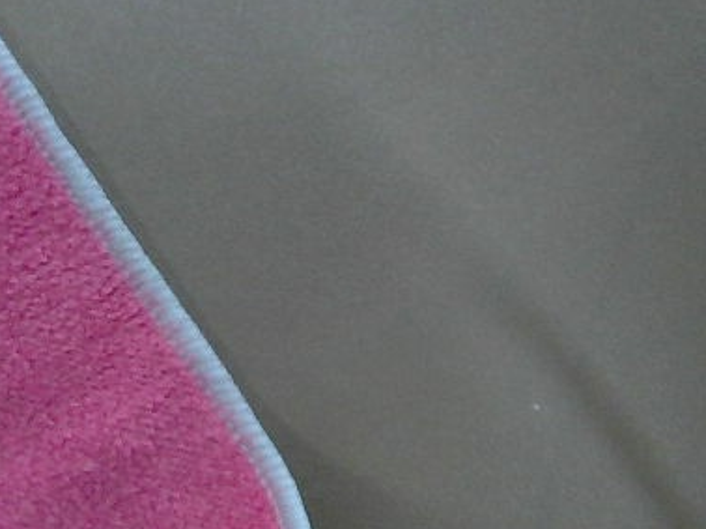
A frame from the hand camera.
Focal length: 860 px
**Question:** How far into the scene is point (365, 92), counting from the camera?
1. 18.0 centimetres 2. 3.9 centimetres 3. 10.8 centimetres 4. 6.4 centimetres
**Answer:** 1

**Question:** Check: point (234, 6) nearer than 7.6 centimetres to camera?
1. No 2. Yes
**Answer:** 1

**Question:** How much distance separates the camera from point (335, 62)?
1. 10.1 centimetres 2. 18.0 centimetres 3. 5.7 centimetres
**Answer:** 2

